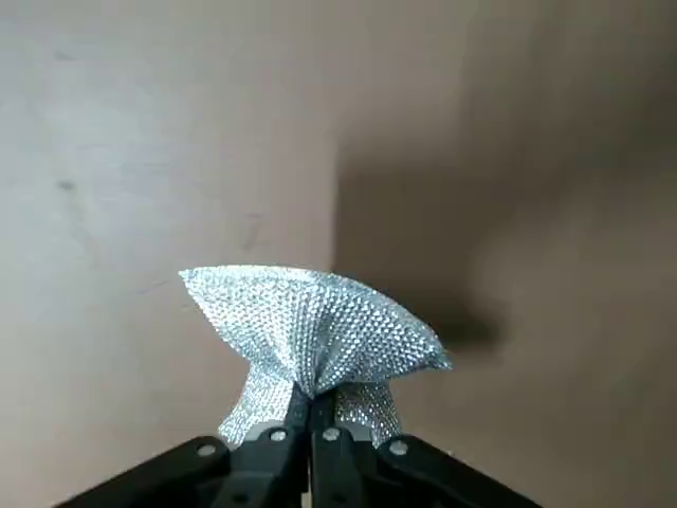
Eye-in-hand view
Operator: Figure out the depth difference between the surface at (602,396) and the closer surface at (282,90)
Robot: 7.7 centimeters
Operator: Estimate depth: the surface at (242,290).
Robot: 13.4 centimeters
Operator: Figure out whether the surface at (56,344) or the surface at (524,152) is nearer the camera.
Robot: the surface at (524,152)
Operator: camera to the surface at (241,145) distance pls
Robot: 16.7 centimeters
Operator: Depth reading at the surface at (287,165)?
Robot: 17.1 centimeters
